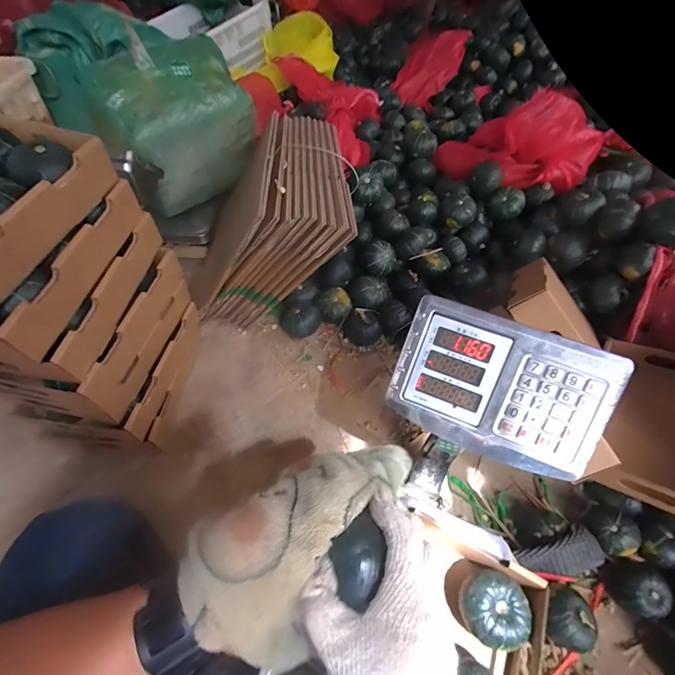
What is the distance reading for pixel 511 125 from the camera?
37.15 inches

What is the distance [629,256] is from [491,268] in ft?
0.946

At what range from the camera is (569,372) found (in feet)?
1.273

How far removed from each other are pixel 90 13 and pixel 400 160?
3.679 feet

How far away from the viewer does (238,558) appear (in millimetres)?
243

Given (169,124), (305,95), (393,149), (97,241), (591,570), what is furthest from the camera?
(305,95)

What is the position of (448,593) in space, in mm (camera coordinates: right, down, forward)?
(159, 367, 489)

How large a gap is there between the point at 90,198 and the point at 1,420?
517 millimetres

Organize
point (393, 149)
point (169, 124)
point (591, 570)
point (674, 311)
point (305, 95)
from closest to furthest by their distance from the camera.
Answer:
point (591, 570) → point (674, 311) → point (169, 124) → point (393, 149) → point (305, 95)

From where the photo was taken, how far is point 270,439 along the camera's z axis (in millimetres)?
715

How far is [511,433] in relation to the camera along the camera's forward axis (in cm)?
41.0

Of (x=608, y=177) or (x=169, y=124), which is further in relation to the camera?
(x=608, y=177)

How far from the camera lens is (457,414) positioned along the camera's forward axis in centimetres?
42.8

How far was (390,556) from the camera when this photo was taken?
24.6 centimetres

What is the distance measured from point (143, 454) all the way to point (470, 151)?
123.2 centimetres

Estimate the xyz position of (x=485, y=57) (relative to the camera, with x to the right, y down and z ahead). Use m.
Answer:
(0.604, -1.143, 1.397)

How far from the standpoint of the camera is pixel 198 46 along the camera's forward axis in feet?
2.872

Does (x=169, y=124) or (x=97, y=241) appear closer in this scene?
(x=97, y=241)

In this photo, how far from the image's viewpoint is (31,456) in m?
0.663

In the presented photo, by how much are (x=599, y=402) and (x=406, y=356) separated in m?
0.217

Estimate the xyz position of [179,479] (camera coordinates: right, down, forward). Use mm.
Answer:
(-304, 272, 657)

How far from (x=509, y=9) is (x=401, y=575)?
2042 millimetres

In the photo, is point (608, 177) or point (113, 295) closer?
point (113, 295)
